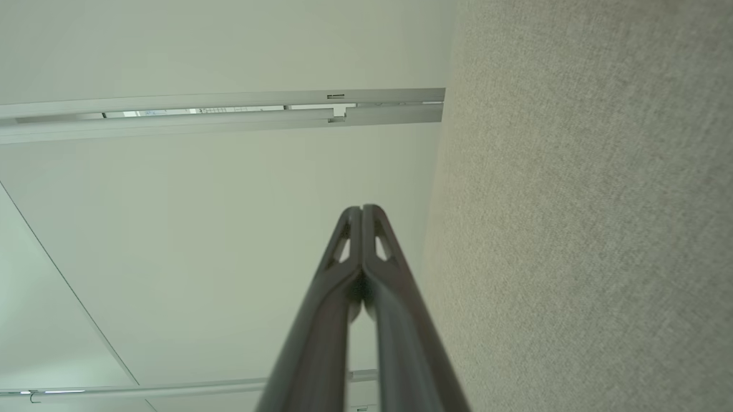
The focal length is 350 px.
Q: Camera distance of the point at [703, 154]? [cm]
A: Its depth is about 11.9 cm.
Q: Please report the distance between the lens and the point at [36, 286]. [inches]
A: Looks like 32.0 in.
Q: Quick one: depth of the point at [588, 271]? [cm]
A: I'd say 17.7 cm.
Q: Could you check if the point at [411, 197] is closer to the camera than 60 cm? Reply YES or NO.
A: NO.
